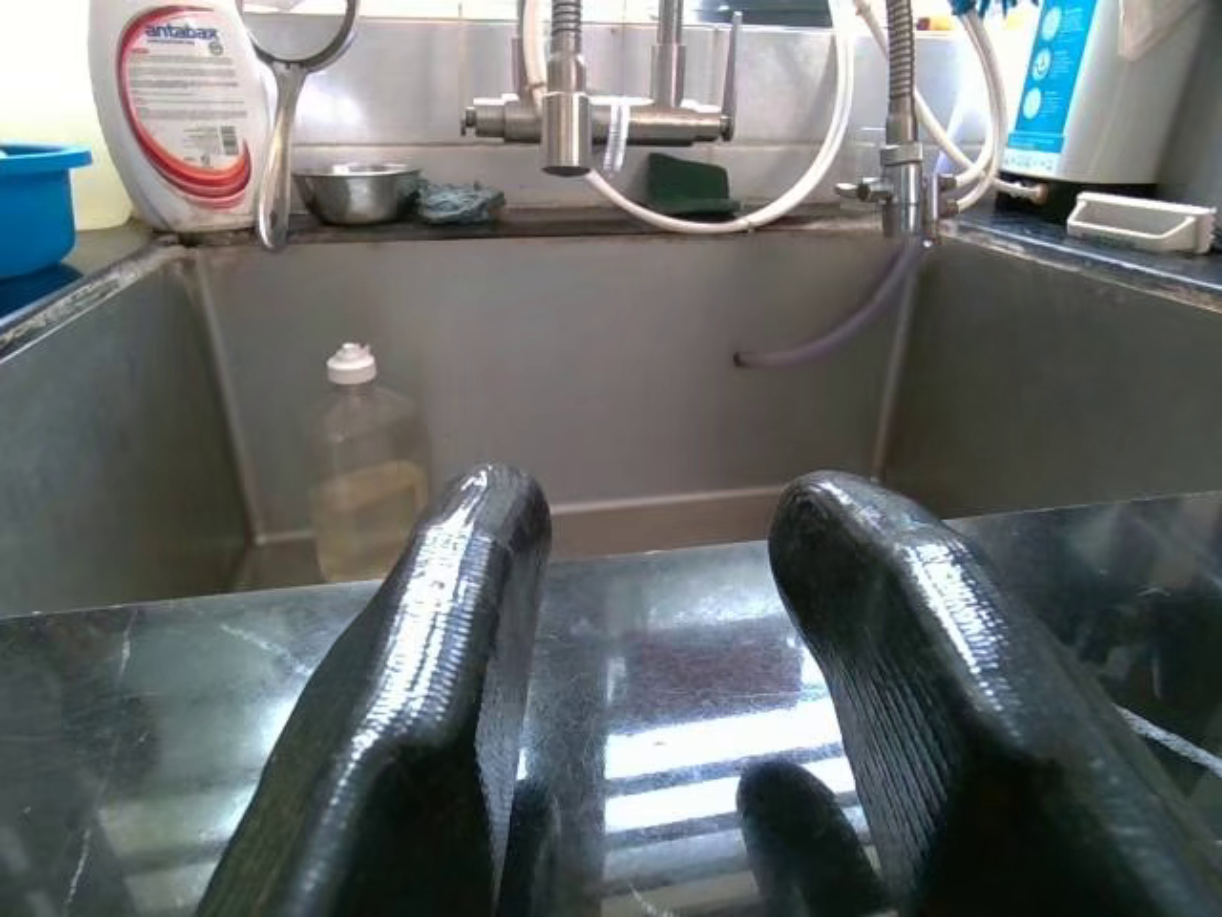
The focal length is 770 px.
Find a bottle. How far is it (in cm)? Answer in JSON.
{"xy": [371, 482], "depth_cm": 49.7}
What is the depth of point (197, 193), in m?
0.469
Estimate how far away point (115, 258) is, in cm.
40.6
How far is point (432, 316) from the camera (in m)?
0.530
